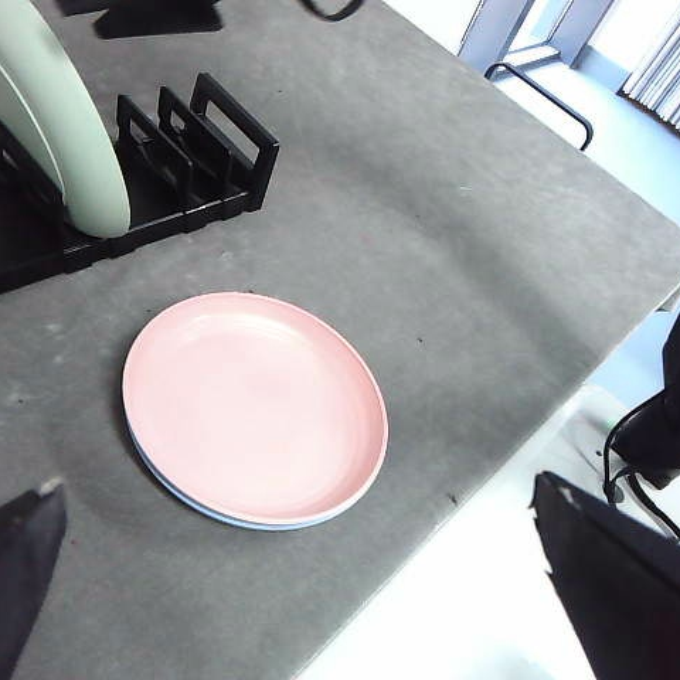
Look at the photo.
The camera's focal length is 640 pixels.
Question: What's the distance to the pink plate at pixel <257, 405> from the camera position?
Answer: roughly 19.6 inches

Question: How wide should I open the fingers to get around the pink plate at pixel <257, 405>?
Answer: roughly 7.9 inches

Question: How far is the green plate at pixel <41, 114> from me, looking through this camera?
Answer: roughly 16.2 inches

